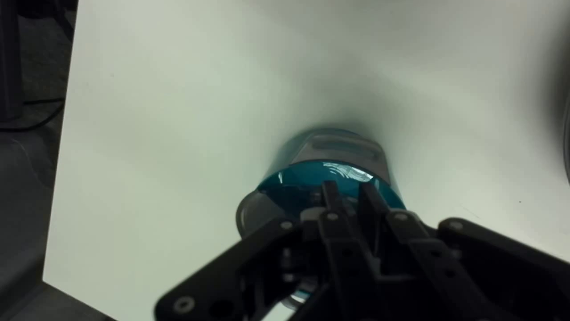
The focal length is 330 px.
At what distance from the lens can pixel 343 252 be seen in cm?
9.8

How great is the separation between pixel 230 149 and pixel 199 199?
73 millimetres

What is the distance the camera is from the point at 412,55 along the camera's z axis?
0.814 feet

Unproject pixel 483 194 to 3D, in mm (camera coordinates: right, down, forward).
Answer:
(171, 28, 283)

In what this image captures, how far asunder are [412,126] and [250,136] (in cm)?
14.1

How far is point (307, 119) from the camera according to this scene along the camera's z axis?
0.285 m

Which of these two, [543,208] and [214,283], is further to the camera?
[543,208]

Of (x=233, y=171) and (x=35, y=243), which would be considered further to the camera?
(x=35, y=243)

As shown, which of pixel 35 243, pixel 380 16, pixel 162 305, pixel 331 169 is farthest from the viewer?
pixel 35 243

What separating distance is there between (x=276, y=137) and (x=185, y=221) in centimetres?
15.1

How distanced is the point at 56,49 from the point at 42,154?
0.444 m

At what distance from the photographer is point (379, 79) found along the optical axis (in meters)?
0.260

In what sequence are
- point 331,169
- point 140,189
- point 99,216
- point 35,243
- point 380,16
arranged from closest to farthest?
point 331,169
point 380,16
point 140,189
point 99,216
point 35,243

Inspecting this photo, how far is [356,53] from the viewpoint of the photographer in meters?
0.255

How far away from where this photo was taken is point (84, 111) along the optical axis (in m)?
0.328

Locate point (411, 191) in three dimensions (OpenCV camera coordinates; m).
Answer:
(0.113, 0.027, 0.296)

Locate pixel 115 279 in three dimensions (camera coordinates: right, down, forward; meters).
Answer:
(-0.226, 0.156, 0.433)

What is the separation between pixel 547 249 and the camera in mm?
294

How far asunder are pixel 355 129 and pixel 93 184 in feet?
0.962

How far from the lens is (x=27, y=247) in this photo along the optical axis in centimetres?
107.8

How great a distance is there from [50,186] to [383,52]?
5.050ft

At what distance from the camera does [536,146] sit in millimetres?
259

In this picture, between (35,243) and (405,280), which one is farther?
(35,243)
